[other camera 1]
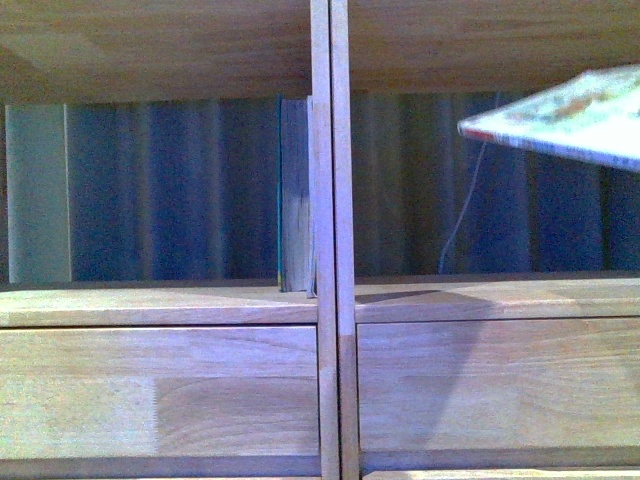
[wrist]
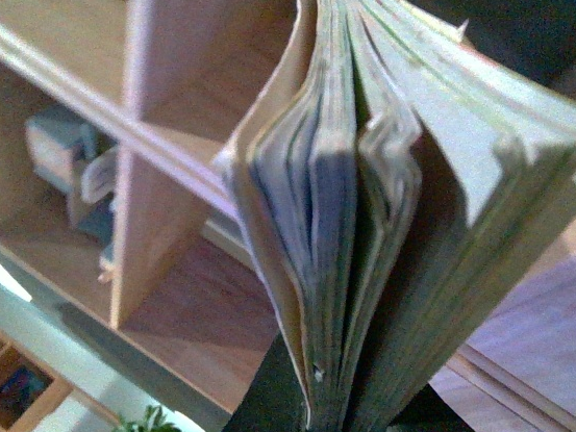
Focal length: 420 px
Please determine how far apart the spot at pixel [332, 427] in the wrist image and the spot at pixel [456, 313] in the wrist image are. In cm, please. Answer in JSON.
{"result_cm": 2.9}
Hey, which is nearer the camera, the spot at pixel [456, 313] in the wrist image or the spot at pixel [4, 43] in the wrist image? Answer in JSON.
{"result": "spot at pixel [456, 313] in the wrist image"}
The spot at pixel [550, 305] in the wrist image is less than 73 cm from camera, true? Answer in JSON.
{"result": true}
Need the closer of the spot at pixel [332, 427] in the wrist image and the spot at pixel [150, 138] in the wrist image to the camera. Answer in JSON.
{"result": "spot at pixel [332, 427] in the wrist image"}
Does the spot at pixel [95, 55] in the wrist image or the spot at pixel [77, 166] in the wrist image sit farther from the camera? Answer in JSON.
{"result": "spot at pixel [77, 166] in the wrist image"}
